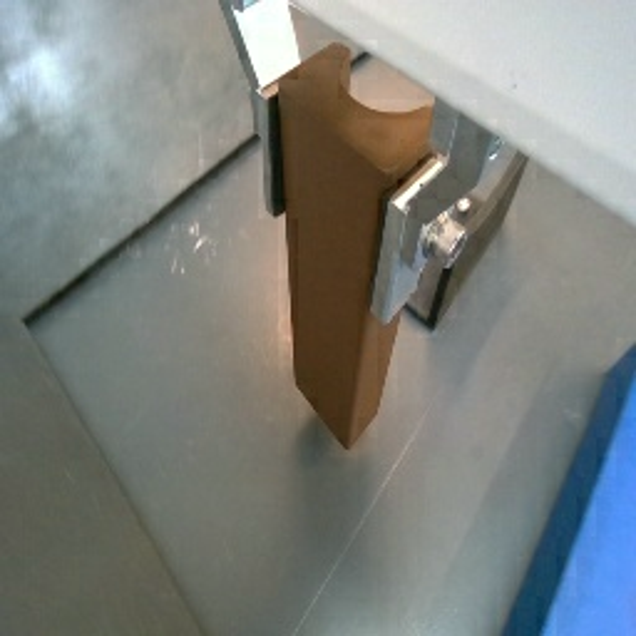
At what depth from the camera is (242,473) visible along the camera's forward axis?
24.2 centimetres

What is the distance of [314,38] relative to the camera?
0.42 m

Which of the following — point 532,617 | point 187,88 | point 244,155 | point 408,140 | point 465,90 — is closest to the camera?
point 465,90

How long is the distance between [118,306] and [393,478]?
224 mm

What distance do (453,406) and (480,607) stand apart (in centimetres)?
9.1

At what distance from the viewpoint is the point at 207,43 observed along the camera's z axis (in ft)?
1.18

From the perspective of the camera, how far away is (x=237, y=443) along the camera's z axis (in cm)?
25.1

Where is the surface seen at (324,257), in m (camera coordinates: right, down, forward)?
(0.005, -0.019, 0.154)

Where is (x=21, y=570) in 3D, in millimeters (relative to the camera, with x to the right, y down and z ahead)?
(-125, 81, 167)

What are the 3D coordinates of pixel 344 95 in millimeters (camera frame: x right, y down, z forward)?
(11, -55, 127)

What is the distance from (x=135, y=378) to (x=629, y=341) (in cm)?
36.1

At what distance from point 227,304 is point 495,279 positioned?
0.21 m

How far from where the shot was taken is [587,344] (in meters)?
0.29

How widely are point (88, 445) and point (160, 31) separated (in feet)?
0.88

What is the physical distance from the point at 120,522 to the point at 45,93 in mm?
249

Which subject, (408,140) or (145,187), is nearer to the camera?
(408,140)

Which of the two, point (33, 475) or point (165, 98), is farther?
point (165, 98)

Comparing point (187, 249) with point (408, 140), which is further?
point (187, 249)

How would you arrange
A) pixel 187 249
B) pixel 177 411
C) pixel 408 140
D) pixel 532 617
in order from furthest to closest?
1. pixel 187 249
2. pixel 177 411
3. pixel 532 617
4. pixel 408 140

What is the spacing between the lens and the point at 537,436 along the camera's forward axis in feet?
0.83

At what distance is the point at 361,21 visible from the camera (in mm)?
87

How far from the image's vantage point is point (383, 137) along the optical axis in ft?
0.38

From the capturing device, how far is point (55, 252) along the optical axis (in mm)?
294
